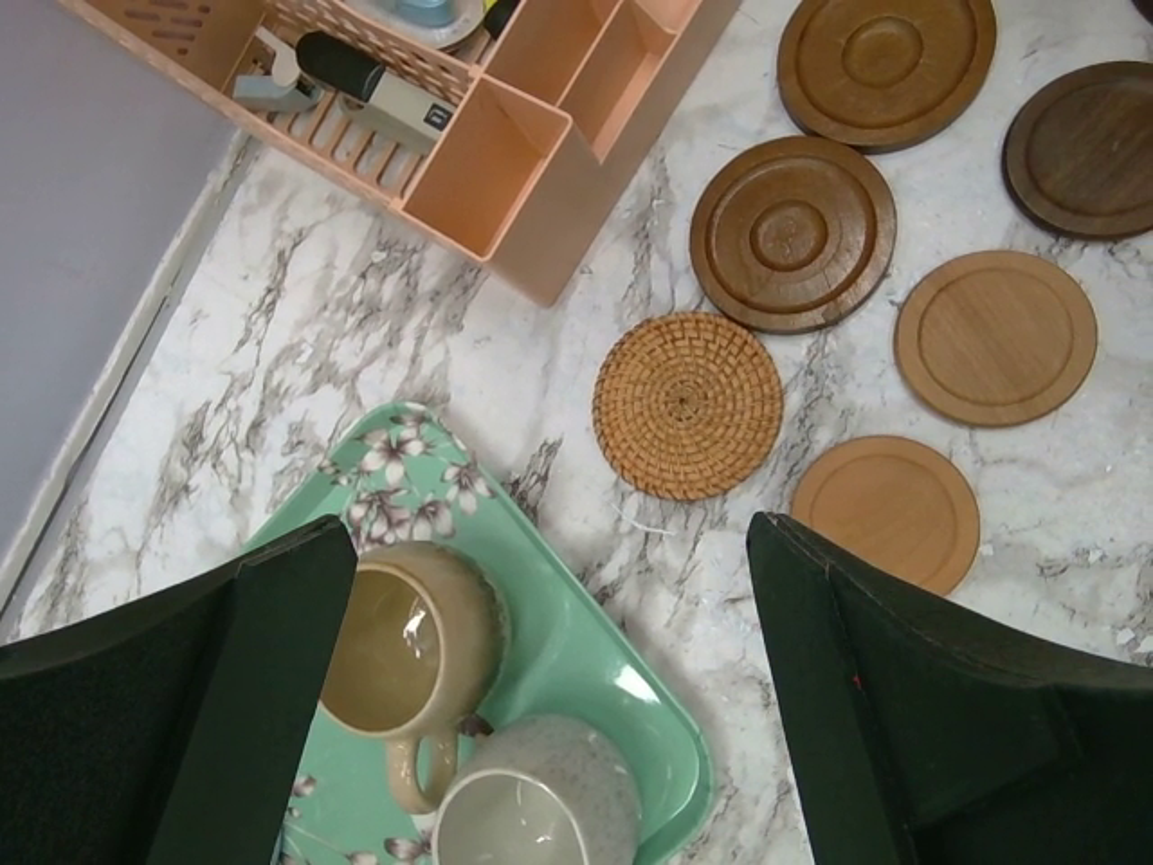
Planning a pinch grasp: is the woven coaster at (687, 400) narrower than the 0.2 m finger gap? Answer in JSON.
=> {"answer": true}
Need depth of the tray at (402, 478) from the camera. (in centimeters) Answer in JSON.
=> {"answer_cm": 45.1}
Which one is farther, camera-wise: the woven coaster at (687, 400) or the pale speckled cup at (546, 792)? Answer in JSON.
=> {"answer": "woven coaster"}
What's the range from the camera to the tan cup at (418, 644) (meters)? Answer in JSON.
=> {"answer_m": 0.421}
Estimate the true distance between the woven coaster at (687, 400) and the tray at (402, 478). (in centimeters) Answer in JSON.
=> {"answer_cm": 18.8}
